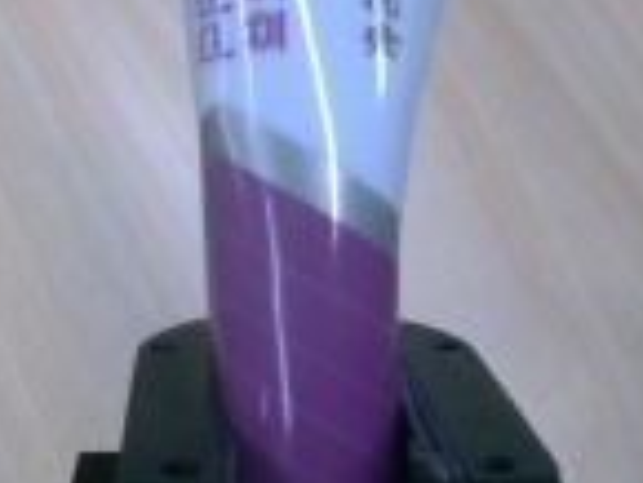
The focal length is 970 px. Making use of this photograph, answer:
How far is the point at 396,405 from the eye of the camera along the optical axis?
0.09m

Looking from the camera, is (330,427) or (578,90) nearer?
(330,427)

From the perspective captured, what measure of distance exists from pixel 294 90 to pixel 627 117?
0.16 metres

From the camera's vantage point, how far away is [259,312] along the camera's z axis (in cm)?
8.3

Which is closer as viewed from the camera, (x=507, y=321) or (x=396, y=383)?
(x=396, y=383)

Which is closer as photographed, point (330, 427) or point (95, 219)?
point (330, 427)

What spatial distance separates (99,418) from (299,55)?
0.409 ft

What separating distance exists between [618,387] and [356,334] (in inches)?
5.00

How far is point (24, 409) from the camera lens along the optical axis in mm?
188

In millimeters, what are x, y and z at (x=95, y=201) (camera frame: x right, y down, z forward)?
(-50, -9, 211)

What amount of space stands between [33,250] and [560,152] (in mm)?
117

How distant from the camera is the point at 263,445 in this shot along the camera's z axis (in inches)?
3.28

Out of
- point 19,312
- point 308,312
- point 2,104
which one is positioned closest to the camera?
point 308,312

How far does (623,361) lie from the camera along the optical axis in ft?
0.65

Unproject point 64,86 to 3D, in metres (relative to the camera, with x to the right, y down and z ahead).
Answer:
(-0.060, -0.036, 0.225)

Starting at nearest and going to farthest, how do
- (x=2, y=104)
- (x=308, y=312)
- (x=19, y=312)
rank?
(x=308, y=312), (x=19, y=312), (x=2, y=104)

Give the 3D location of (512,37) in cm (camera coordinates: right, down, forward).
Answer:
(4.3, -4.6, 23.4)

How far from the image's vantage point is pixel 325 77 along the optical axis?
3.24 inches

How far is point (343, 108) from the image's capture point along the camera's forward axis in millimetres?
83

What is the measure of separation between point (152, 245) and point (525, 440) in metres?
0.14

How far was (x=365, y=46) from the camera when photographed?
0.272 feet

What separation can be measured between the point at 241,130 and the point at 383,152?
12 mm

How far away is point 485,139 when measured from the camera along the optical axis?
0.726 ft
